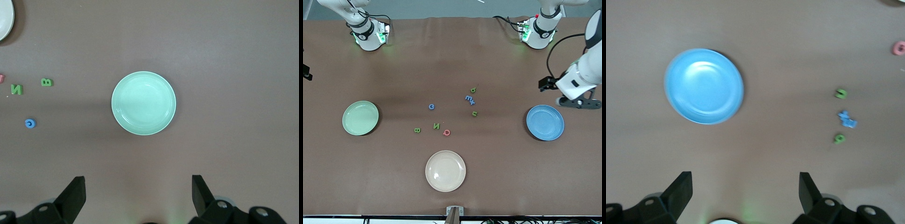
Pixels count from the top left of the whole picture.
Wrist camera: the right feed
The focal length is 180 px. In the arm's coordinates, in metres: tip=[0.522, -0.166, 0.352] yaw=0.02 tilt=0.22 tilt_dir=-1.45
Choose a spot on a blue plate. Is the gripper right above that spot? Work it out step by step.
Blue plate: at (704, 87)
Going straight down, the gripper lands at: (749, 96)
Error right in the picture ≈ -0.123 m
Error up in the picture ≈ 0.031 m
Picture right, in the arm's axes = (cos(yaw), sin(yaw)) = (cos(0.02), sin(0.02)) = (1.000, 0.020)
Picture up, in the arm's axes = (-sin(yaw), cos(yaw)) = (-0.020, 1.000)
Move = error right × picture right + error up × picture up = -0.123 × (1.000, 0.020) + 0.031 × (-0.020, 1.000) = (-0.124, 0.029) m
Target = tip + move = (0.522, -0.166) + (-0.124, 0.029) = (0.398, -0.137) m
Distance to move = √((-0.124)² + 0.029²) = 0.127 m
Lined up (within 0.02 m)? 0.127 ≥ 0.02, so no
